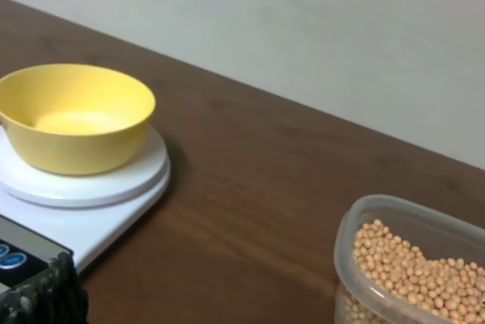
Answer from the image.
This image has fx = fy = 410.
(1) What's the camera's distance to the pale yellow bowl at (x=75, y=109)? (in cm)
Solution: 35.7
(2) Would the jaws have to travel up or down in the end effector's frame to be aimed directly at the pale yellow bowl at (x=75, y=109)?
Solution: down
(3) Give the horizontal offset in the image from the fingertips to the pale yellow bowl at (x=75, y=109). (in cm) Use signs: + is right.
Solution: -18.1
